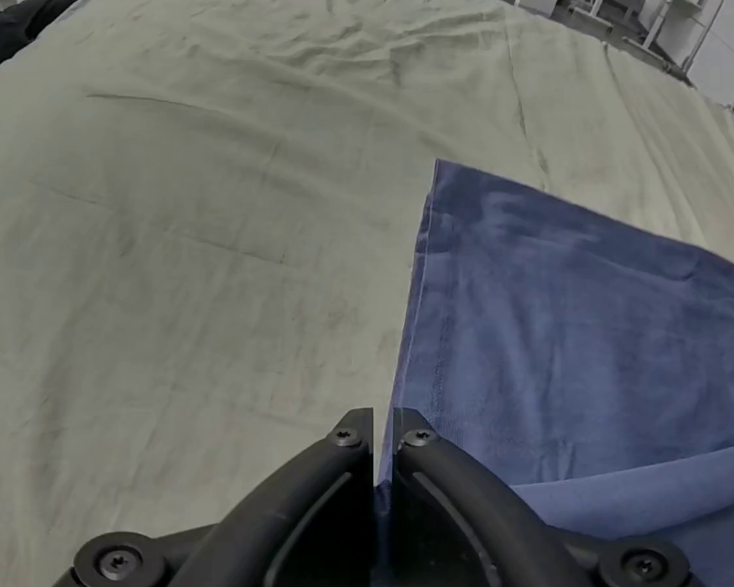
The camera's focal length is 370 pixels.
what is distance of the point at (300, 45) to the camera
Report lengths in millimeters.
It's about 365 mm away.
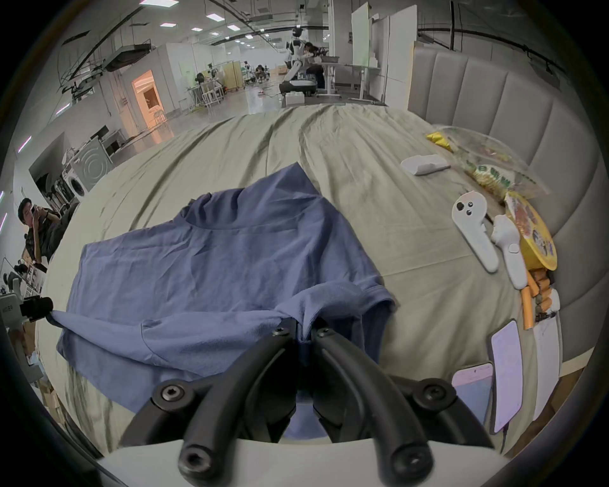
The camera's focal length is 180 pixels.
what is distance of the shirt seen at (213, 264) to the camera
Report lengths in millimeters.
It's about 182 mm away.
